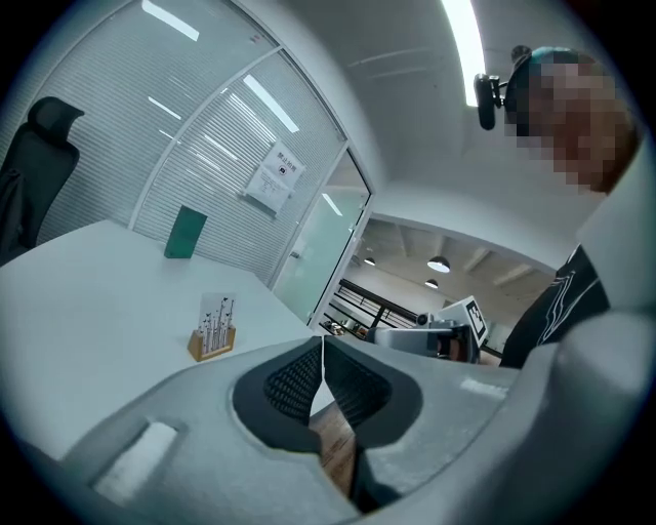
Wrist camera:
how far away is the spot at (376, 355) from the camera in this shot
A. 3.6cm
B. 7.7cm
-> B.
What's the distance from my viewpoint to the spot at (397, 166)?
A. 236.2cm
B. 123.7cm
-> A.
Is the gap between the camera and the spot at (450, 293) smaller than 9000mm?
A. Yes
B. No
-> A.
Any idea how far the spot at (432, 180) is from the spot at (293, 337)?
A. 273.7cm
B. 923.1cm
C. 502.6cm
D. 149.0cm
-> A.
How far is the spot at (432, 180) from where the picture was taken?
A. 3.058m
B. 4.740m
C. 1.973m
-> C.
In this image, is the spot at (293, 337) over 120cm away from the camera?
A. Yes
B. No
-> B.
